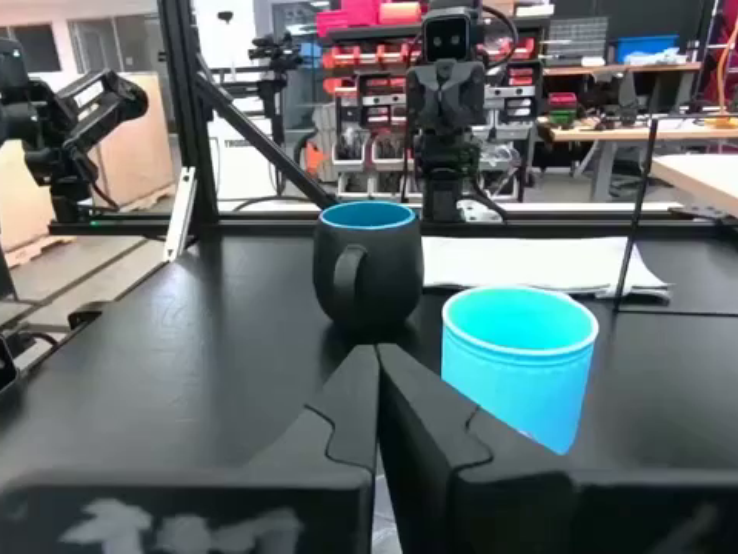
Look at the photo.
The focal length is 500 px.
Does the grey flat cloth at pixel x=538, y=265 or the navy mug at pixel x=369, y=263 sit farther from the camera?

the grey flat cloth

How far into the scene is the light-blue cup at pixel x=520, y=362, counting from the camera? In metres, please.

Its depth is about 0.269 m.

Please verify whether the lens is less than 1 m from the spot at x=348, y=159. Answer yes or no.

no

